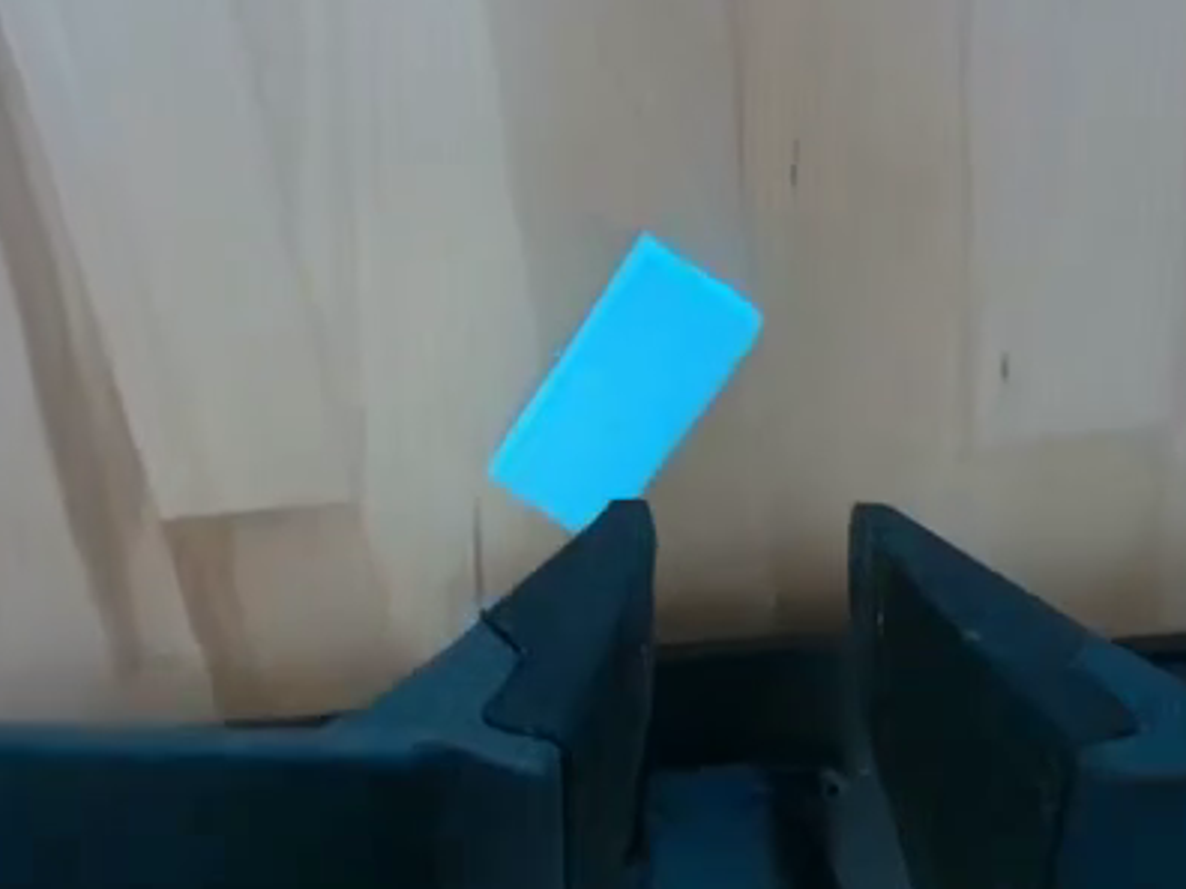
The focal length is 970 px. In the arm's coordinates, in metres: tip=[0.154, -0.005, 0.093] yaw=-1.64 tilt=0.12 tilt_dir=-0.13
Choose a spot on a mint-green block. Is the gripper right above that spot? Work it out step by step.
Mint-green block: at (624, 384)
Spot straight below the gripper: (710, 364)
Gap right in the image ≈ -0.018 m
Gap up in the image ≈ -0.004 m
Image right, in the arm's axes = (cos(yaw), sin(yaw)) = (cos(-1.64), sin(-1.64)) = (-0.069, -0.998)
Image up, in the arm's axes = (-sin(yaw), cos(yaw)) = (0.998, -0.069)
Move = gap right × image right + gap up × image up = -0.018 × (-0.069, -0.998) + (-0.004) × (0.998, -0.069) = (-0.003, 0.018) m
Goal = tip + move = (0.154, -0.005) + (-0.003, 0.018) = (0.151, 0.013) m
Length of the move = √((-0.003)² + 0.018²) = 0.018 m
Lined up (within 0.02 m)? 0.018 < 0.02, so yes
